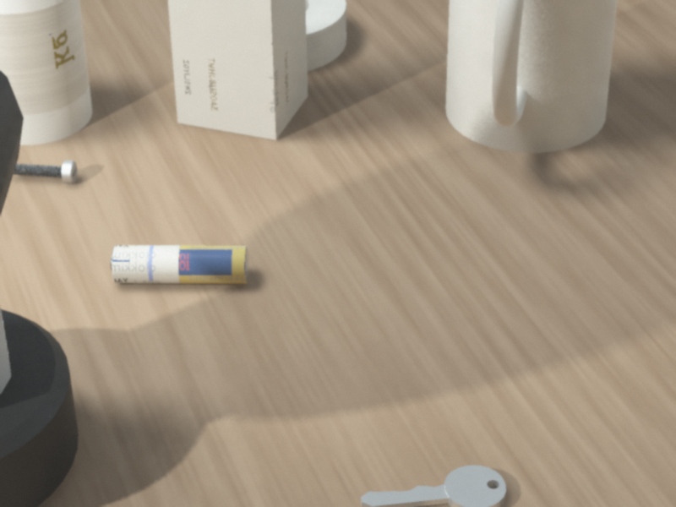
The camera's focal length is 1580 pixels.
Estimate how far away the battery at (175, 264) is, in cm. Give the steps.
Physical size ≈ 5.1 cm
Edge pixels: (110, 264), (247, 265)
Size in the image = √((247 - 110)² + (265 - 264)²) = 137 px
Distance = focal length × physical size / size in the image = 1580 × 5.1 / 137 = 58.8 cm
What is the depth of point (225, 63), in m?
0.668
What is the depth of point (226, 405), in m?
0.542
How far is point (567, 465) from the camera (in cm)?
51.6
